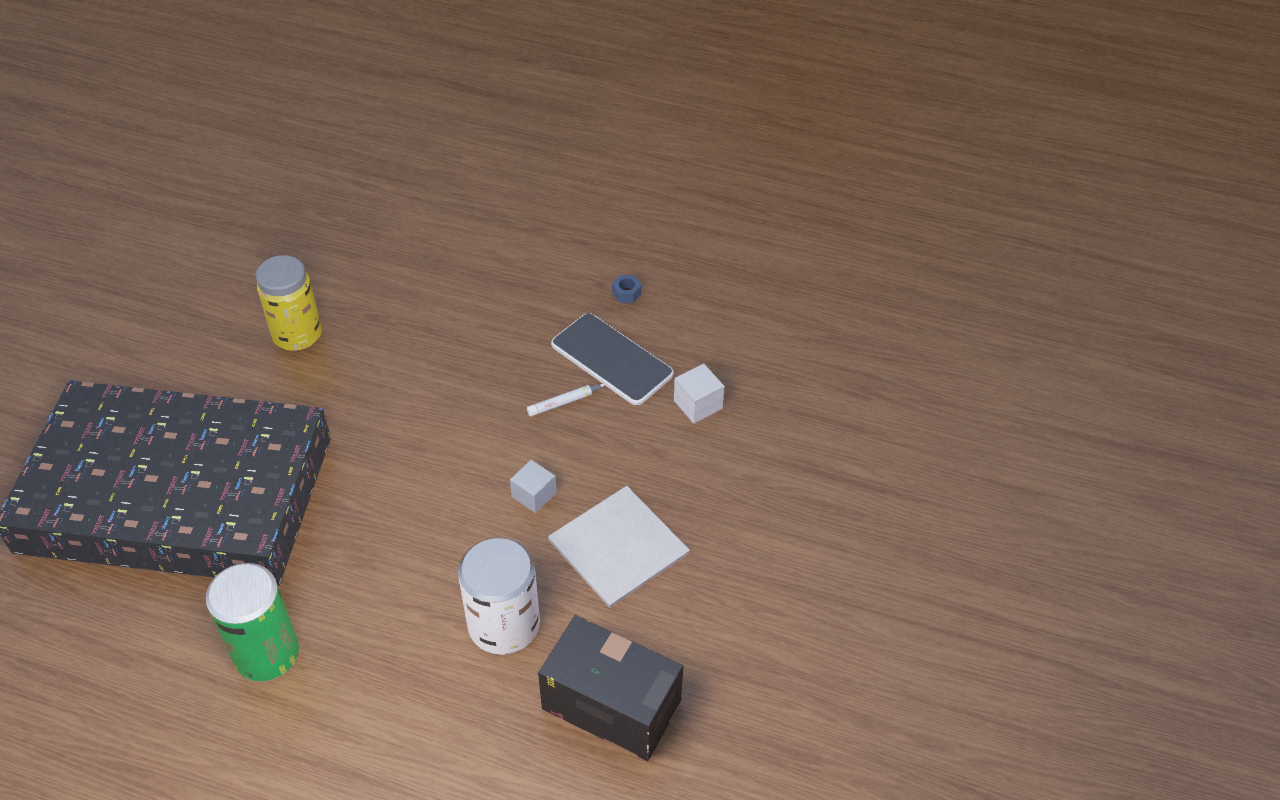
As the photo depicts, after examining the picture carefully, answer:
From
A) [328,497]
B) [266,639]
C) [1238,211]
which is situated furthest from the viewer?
[1238,211]

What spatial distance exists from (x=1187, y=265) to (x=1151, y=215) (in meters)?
0.10

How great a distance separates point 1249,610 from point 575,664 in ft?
2.33

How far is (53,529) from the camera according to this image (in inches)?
55.22

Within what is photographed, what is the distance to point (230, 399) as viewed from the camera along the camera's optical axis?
151.4 centimetres

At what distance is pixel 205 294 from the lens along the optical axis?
1695 mm

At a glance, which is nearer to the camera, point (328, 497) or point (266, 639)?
point (266, 639)

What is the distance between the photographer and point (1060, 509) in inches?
58.92

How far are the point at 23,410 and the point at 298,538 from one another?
0.39 meters

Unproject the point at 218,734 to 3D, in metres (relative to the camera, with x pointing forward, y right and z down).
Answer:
(1.320, -0.409, 0.325)

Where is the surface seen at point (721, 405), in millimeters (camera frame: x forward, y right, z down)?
(1577, 95, 6)

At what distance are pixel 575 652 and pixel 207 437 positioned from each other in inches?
19.38

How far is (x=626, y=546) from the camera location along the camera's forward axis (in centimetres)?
145.4

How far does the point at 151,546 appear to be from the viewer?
139.9 centimetres

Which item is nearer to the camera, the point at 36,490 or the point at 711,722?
the point at 711,722

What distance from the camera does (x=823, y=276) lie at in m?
1.72

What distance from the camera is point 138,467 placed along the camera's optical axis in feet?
4.77
